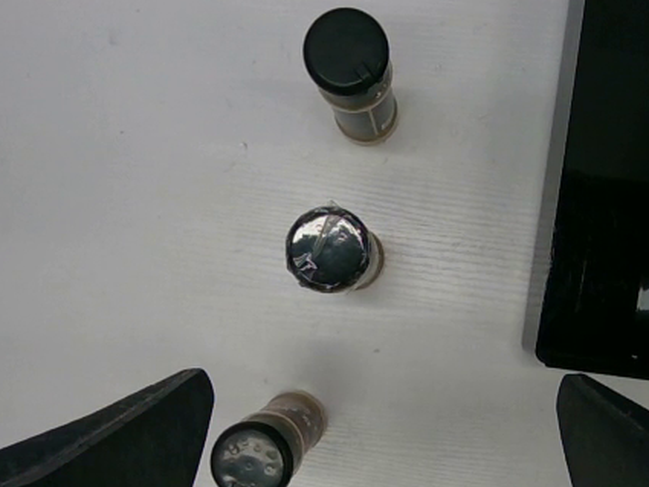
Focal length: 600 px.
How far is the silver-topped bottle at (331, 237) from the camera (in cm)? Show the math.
Real span ~ 3.9 cm
Opposite edges: (327, 207), (339, 290)
Span in the image = sqrt((339 - 327)**2 + (290 - 207)**2) = 84 px
Distance = focal length * real span / span in the image = 600 * 3.9 / 84 = 27.9 cm
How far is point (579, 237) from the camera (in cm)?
34.0
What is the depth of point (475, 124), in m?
0.382
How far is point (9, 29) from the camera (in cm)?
38.9
